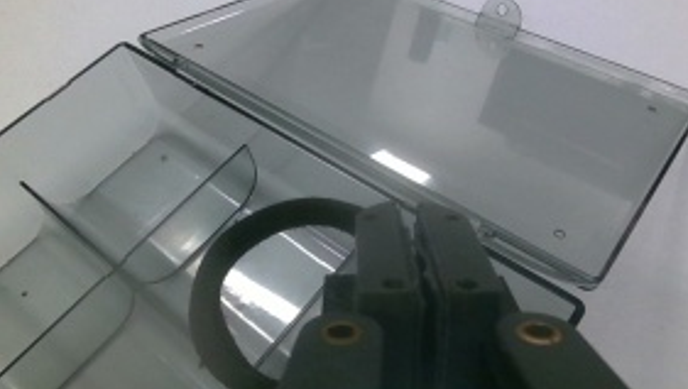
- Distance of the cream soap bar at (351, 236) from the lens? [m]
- No cream soap bar in view, so I can't say.
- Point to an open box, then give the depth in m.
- (1, 289), 0.197 metres
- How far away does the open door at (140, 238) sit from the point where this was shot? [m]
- This photo doesn't show any open door.
